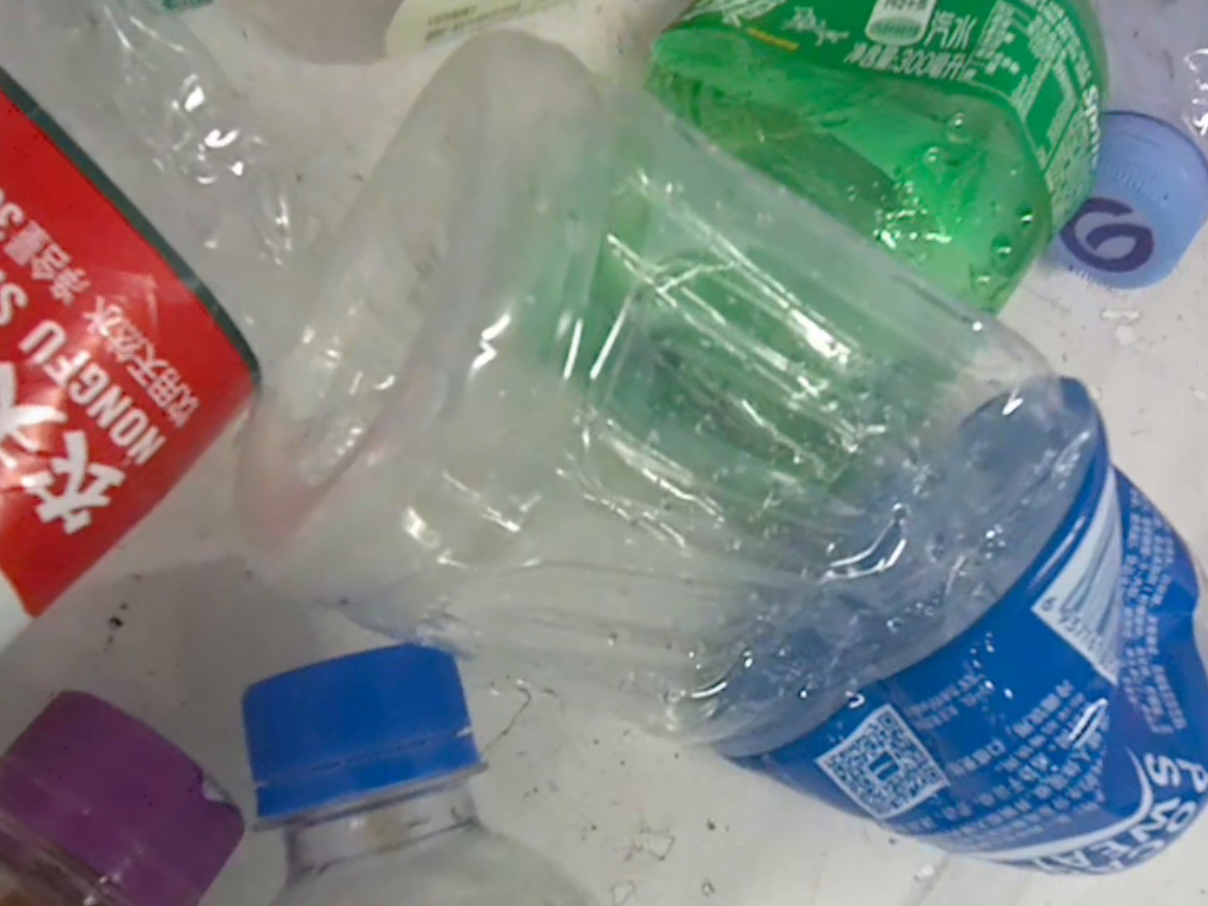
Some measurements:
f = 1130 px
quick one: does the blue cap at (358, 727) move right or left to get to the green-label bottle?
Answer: Right.
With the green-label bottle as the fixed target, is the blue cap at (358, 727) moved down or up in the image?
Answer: Up.
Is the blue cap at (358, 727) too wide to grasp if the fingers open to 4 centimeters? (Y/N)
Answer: N.
